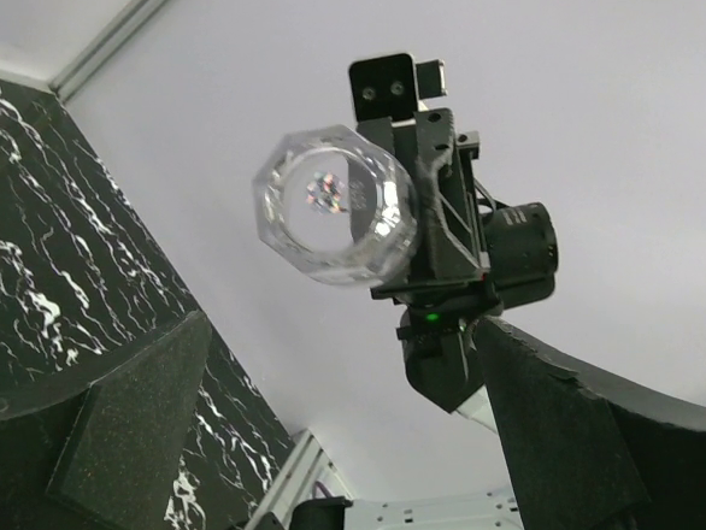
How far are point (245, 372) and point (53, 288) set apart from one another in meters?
0.32

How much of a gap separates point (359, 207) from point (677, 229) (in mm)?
694

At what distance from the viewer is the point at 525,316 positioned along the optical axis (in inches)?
28.55

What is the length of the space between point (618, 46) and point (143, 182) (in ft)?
2.50

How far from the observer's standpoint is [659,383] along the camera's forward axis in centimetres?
70.1

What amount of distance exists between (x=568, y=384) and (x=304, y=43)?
74.0 cm

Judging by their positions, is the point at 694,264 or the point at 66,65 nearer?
the point at 694,264

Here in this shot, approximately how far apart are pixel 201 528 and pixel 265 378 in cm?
31.4

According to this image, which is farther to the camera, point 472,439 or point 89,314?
point 472,439

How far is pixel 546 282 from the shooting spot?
0.33 meters

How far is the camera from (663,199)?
660 millimetres

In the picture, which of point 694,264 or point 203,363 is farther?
point 694,264

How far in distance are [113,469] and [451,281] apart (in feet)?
0.59

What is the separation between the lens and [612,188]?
2.201 ft

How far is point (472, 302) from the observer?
1.141ft

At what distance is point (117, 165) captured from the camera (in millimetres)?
794

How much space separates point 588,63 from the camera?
0.65 metres

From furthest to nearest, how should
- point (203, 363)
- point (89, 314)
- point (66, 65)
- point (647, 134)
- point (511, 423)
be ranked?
point (66, 65) → point (647, 134) → point (89, 314) → point (203, 363) → point (511, 423)

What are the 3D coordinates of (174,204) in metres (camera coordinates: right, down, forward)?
(-0.308, -0.104, 0.805)

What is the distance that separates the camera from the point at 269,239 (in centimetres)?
14.3

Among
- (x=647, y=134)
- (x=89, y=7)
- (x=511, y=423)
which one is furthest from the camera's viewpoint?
(x=89, y=7)

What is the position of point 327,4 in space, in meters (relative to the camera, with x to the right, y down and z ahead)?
(-0.039, -0.394, 0.710)

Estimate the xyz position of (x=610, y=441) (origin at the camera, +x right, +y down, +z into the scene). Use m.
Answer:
(0.042, 0.029, 0.077)
